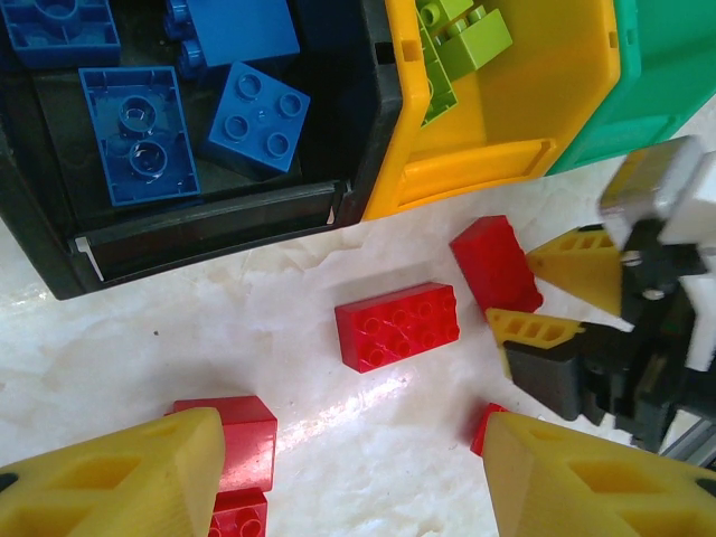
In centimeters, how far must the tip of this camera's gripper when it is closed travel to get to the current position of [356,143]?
10.7

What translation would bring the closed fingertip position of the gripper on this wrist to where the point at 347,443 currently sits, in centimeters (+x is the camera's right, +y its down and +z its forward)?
(-0.3, 5.9, 14.5)

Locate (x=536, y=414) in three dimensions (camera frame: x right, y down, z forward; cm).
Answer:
(13.1, 10.0, 30.8)

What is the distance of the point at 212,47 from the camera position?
16.0 centimetres

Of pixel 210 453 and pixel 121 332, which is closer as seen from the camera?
pixel 210 453

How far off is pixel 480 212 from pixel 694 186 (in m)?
0.128

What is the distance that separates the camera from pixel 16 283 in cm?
16.7

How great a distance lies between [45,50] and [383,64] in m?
0.113

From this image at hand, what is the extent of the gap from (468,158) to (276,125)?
91mm

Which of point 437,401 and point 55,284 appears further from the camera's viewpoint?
point 437,401

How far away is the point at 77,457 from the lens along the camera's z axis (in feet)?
0.229

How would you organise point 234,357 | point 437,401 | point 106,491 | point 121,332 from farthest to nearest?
point 437,401 → point 234,357 → point 121,332 → point 106,491

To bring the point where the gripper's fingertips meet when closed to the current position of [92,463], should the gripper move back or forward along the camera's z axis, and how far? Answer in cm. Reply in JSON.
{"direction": "back", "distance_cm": 2.3}

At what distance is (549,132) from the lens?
0.746 feet

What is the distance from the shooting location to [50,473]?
0.065 meters

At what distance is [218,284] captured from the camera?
0.202 m

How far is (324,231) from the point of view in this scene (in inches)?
7.47

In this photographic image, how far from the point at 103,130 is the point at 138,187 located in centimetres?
2.2

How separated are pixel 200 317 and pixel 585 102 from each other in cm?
20.6

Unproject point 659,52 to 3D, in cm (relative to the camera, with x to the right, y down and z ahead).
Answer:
(19.8, -14.1, 27.9)

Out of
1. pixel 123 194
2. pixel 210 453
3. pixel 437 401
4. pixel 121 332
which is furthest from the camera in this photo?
pixel 437 401

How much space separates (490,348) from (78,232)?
236 millimetres

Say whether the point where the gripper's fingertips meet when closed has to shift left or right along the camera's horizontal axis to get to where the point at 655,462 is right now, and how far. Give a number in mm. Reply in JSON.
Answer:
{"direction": "right", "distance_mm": 47}

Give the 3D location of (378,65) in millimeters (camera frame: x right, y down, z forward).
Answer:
(9, -67, 142)

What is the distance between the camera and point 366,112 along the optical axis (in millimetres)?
151

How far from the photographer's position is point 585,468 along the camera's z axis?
0.071 m

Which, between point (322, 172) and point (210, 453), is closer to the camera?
point (210, 453)
